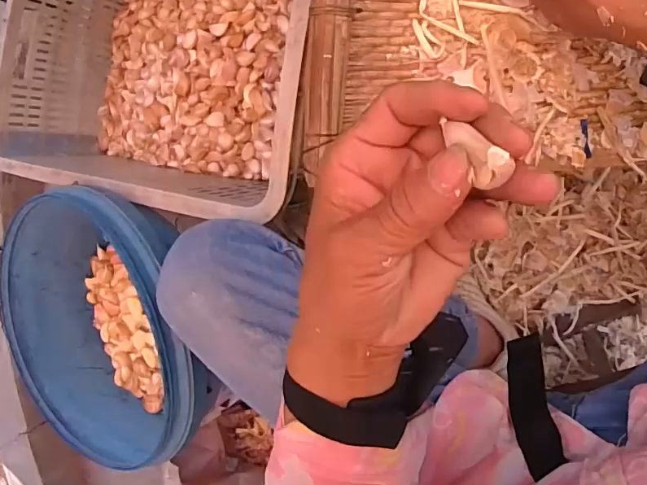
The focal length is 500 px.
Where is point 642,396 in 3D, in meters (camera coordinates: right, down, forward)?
(0.210, 0.117, 0.285)

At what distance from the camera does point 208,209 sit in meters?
0.489

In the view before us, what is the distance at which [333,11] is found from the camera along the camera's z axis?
34.5 centimetres

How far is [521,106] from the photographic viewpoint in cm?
34.1

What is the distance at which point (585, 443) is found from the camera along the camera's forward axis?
297mm

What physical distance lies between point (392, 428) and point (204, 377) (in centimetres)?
30.5

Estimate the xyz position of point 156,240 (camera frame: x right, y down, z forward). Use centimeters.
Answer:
(-16.9, 0.3, 48.0)

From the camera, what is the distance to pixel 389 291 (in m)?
0.189

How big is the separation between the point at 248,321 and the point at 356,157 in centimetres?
22.5

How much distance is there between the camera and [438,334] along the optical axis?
0.265 m

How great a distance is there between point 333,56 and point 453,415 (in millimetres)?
294

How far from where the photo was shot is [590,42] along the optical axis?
0.321m

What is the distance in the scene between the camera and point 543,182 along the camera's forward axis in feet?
0.489

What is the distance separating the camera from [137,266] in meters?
0.458

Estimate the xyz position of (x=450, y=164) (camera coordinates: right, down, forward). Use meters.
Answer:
(0.042, -0.026, 0.161)
